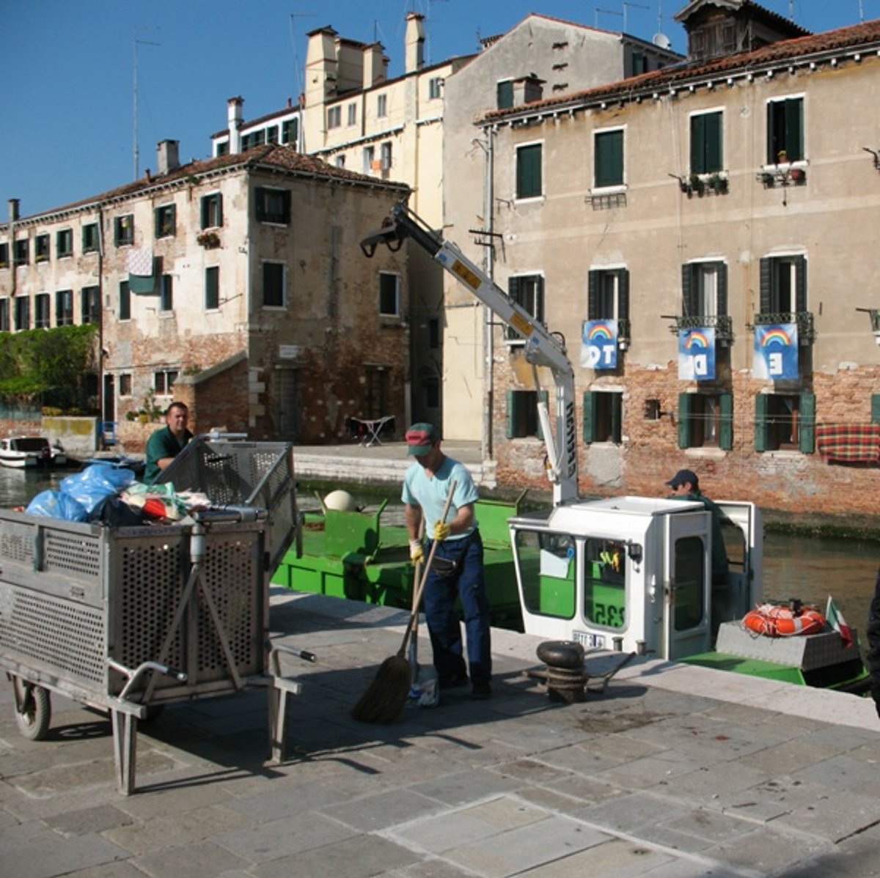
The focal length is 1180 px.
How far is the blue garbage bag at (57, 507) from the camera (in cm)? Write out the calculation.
Endpoints: (28, 504), (89, 515)
True size ≈ 32.7 cm
Apparent size = √((89 - 28)² + (515 - 504)²) = 62 px
Distance from the camera = focal length × true size / apparent size = 1180 × 32.7 / 62 = 622.4 cm
